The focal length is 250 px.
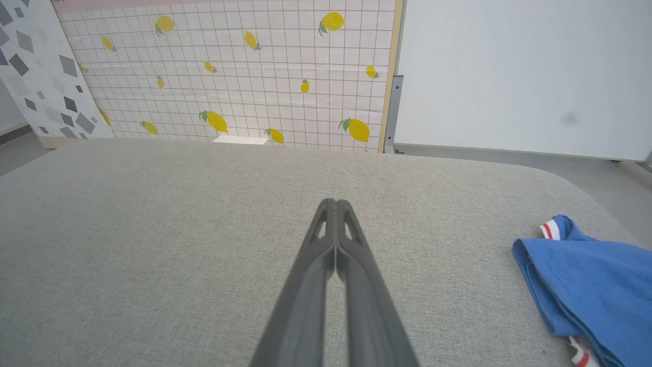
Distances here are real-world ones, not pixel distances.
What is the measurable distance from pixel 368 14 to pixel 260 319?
76.9 cm

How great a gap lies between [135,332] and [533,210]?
1.522 ft

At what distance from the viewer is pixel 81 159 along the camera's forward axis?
43.0cm

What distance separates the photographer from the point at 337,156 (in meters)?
0.429

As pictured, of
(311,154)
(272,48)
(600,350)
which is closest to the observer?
(600,350)

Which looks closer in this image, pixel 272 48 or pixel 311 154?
pixel 311 154

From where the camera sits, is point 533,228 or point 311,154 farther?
point 311,154

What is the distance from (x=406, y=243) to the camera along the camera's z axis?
27.9cm

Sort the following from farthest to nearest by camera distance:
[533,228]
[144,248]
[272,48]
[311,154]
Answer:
[272,48] → [311,154] → [533,228] → [144,248]

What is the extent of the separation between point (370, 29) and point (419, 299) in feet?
2.368

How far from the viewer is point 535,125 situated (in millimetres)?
916

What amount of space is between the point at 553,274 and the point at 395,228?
0.499 ft

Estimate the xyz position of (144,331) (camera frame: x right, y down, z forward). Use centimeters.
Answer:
(-14.9, 12.2, 20.0)

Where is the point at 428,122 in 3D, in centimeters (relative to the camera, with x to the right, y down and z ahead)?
(40.5, -23.8, 98.2)

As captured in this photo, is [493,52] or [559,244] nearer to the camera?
[559,244]

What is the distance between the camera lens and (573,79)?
0.809 metres

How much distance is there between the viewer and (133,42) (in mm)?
835

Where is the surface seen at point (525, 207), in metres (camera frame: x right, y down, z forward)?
(0.273, 0.033, 0.336)

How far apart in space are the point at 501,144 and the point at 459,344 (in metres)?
1.017

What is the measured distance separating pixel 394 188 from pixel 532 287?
0.186 m

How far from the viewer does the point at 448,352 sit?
7.69 inches

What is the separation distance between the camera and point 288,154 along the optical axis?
17.03 inches

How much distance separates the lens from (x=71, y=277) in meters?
0.230
